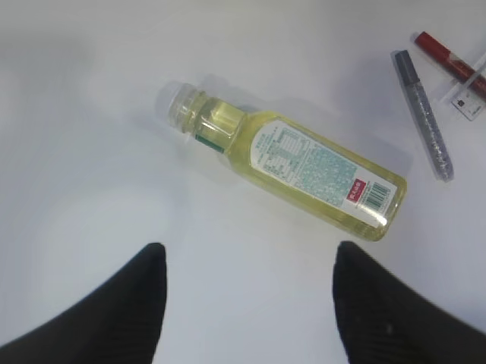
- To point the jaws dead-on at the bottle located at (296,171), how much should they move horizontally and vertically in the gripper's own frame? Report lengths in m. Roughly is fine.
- Right 0.04m, then down 0.03m.
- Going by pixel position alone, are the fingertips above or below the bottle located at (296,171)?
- Below.
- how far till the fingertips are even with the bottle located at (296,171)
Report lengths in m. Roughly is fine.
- Around 0.17m.
